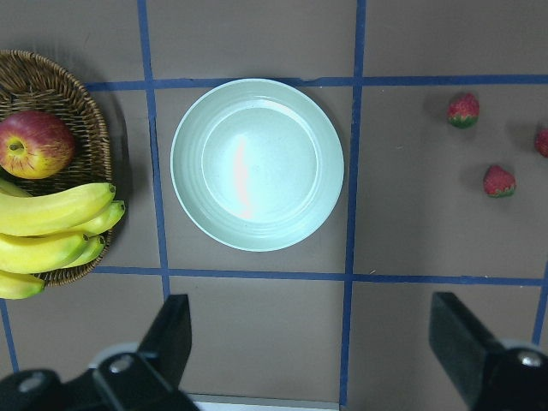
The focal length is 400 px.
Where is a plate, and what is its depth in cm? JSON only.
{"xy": [258, 163], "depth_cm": 47.2}
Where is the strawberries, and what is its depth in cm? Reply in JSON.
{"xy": [498, 180], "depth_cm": 43.7}
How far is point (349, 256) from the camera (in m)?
0.498
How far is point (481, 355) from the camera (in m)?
0.107
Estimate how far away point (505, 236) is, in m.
0.476
